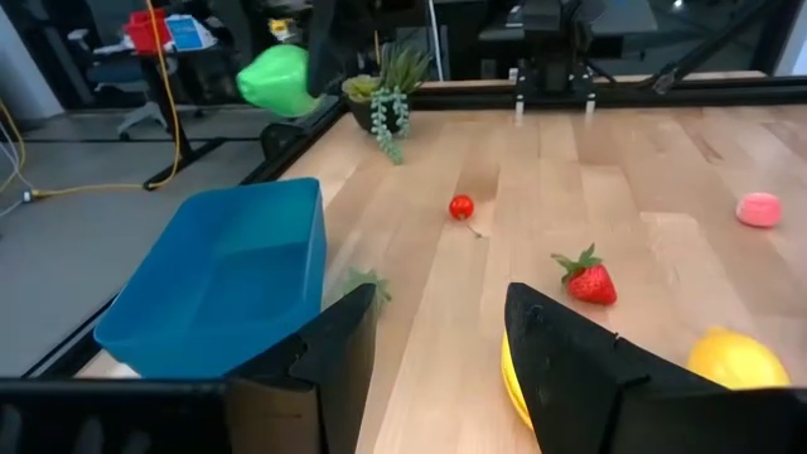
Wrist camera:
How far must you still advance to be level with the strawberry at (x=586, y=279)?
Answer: About 17.3 centimetres, forward only.
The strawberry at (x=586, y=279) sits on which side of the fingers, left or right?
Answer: Right, that's it.
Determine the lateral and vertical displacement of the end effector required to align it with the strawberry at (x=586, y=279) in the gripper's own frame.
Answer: It's 12.1 centimetres right and 8.0 centimetres down in the gripper's frame.
